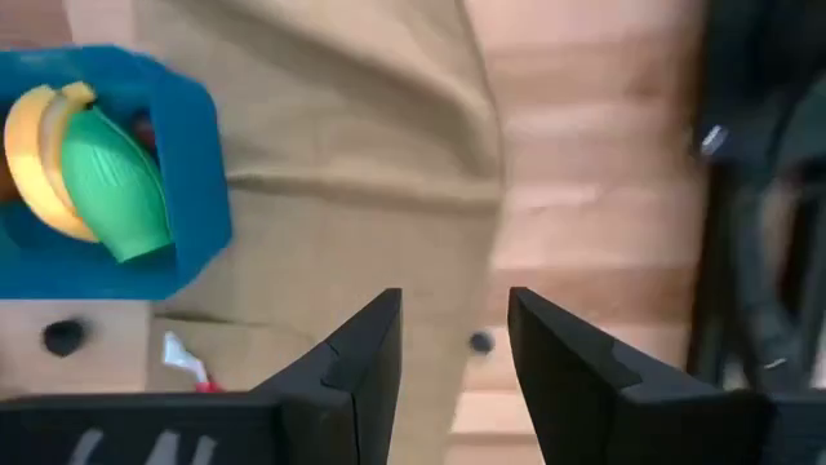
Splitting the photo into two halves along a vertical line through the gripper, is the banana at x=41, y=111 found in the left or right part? left
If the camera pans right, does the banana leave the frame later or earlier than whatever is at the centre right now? earlier
